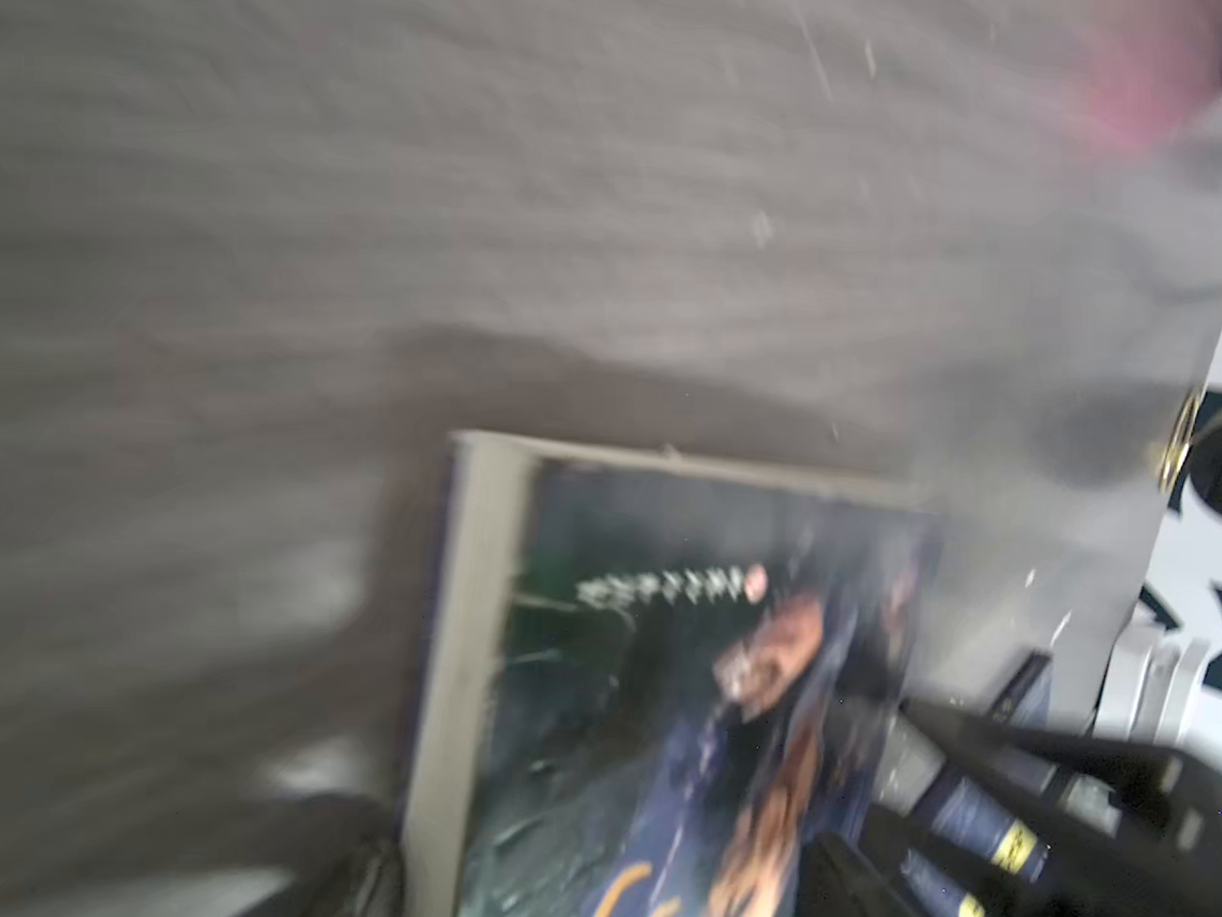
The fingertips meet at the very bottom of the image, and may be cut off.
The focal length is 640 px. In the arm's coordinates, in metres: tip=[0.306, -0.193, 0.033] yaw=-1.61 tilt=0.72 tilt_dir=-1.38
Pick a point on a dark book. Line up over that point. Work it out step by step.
Dark book: at (678, 622)
Spot straight below the gripper: (560, 848)
Offset right in the image ≈ 0.026 m
Offset up in the image ≈ 0.027 m
Image right, in the arm's axes = (cos(yaw), sin(yaw)) = (cos(-1.61), sin(-1.61)) = (-0.039, -0.999)
Image up, in the arm's axes = (-sin(yaw), cos(yaw)) = (0.999, -0.039)
Move = offset right × image right + offset up × image up = 0.026 × (-0.039, -0.999) + 0.027 × (0.999, -0.039) = (0.026, -0.027) m
Goal = tip + move = (0.306, -0.193) + (0.026, -0.027) = (0.332, -0.220) m
Length of the move = √(0.026² + (-0.027)²) = 0.037 m
Lined up before moving (within 0.02 m)? 0.037 ≥ 0.02, so no
